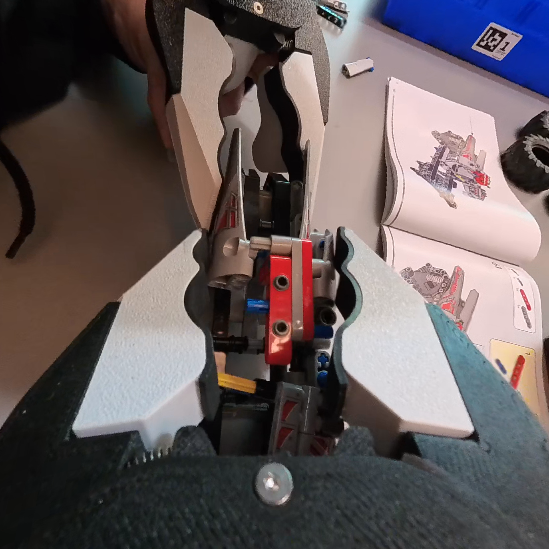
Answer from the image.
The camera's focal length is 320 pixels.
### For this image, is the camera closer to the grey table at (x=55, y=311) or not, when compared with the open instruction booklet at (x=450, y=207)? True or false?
true

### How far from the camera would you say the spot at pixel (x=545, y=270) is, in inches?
10.9 in

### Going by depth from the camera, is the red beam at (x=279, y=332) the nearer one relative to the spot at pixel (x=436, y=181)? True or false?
true

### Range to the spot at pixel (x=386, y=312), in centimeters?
8.8 cm

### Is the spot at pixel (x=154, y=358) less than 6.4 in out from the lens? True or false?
true

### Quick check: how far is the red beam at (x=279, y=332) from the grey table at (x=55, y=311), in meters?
0.139 m

